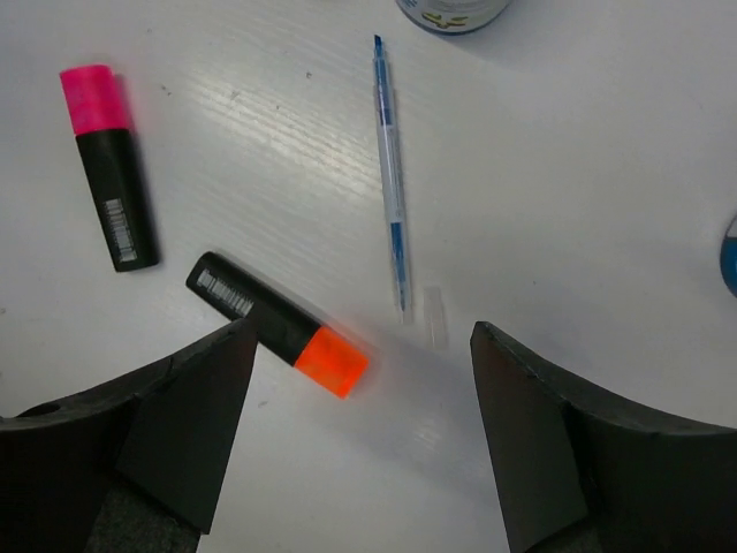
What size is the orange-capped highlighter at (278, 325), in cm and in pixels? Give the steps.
Real size ≈ 10.3 cm
Edge pixels: (194, 269), (358, 378)
Size in the image = √((358 - 194)² + (378 - 269)²) = 197 px
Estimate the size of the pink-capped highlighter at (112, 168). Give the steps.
Real size ≈ 10.4 cm
Edge pixels: (86, 66), (138, 267)
Size in the image = √((138 - 86)² + (267 - 66)²) = 208 px
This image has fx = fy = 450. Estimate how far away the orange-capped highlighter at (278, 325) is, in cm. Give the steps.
Distance from the camera = focal length × real size / size in the image = 450 × 10.3 / 197 = 23.5 cm
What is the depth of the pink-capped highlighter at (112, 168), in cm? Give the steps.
Distance from the camera = focal length × real size / size in the image = 450 × 10.4 / 208 = 22.5 cm
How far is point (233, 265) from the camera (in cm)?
24.4
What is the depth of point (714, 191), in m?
0.222
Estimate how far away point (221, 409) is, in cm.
11.9
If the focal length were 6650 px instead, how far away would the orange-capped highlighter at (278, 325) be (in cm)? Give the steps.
Distance from the camera = focal length × real size / size in the image = 6650 × 10.3 / 197 = 347.7 cm
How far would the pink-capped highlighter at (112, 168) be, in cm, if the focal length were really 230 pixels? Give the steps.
Distance from the camera = focal length × real size / size in the image = 230 × 10.4 / 208 = 11.5 cm
